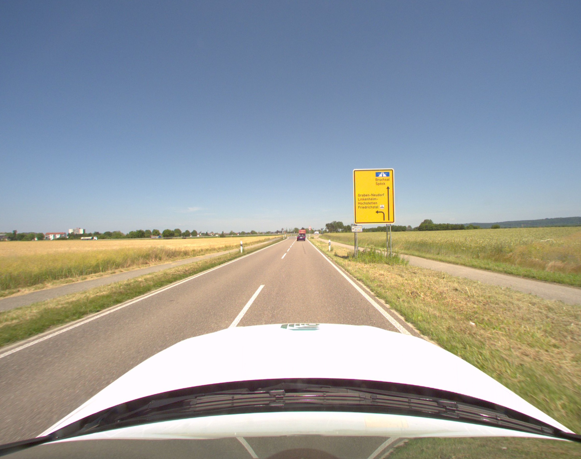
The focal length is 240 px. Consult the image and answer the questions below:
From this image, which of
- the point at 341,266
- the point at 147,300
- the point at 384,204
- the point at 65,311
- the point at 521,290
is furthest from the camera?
the point at 384,204

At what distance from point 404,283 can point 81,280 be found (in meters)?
13.6

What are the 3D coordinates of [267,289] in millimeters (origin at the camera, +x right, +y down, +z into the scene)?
(-625, 1673, 6692)

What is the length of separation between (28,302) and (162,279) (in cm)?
361

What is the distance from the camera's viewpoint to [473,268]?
37.2 feet

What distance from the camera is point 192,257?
22.3m

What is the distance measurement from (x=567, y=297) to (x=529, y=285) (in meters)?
1.71

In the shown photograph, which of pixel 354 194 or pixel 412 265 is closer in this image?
pixel 412 265

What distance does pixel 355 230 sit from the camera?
1323cm

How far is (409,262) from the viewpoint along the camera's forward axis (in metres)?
13.9

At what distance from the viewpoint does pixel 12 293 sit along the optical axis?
28.3ft

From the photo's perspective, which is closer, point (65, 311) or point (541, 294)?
point (65, 311)

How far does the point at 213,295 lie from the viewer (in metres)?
6.12

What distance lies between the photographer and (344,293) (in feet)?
20.1

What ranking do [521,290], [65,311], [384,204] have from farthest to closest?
[384,204] > [521,290] > [65,311]

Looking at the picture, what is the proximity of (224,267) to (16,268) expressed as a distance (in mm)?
8304

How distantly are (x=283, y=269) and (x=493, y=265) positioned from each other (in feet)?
32.2

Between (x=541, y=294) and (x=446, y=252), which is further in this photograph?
(x=446, y=252)

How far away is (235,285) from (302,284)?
6.70 ft

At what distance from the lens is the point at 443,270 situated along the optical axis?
10569mm

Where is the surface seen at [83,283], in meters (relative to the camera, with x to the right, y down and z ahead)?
(-8.76, 2.27, 10.35)

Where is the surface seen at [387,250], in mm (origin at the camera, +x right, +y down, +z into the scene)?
(9482, 2012, 22880)

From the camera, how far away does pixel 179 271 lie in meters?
10.7
